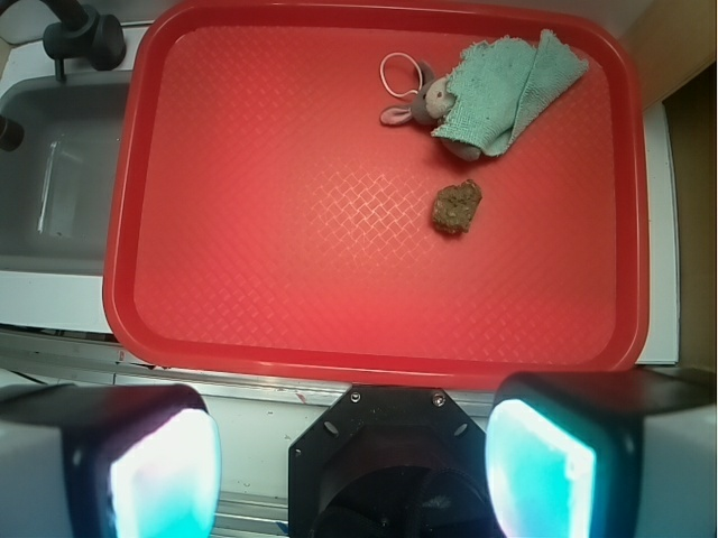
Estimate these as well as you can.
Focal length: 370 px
- the depth at the rock at [457, 207]? (Unit: centimetres)
- The camera is 26.3 centimetres from the rock at [457, 207].
- Find the depth of point [554, 246]. (Unit: centimetres)
- Looks like 27.8 centimetres.
- Let me know the depth of the cloth at [505, 90]. (Unit: centimetres)
- Close to 26.0 centimetres.
- Camera-to-point [48, 355] range? (Unit: centimetres)
- 29.6 centimetres.
- What's the distance from my viewpoint to point [295, 128]? (Unit: centimetres)
- It's 29.3 centimetres away.
- In this picture, how far from the camera is point [553, 103]? (Unit: centimetres)
- Roughly 28.7 centimetres from the viewpoint.
- Determine whether point [182, 305] is positioned at a distance of less than 20 centimetres from the camera. Yes or no?
- No.
- Based on this photo, what's the distance between point [553, 103] and the cloth at [505, 90]? (Unit: centimetres)
- I'd say 5.9 centimetres.
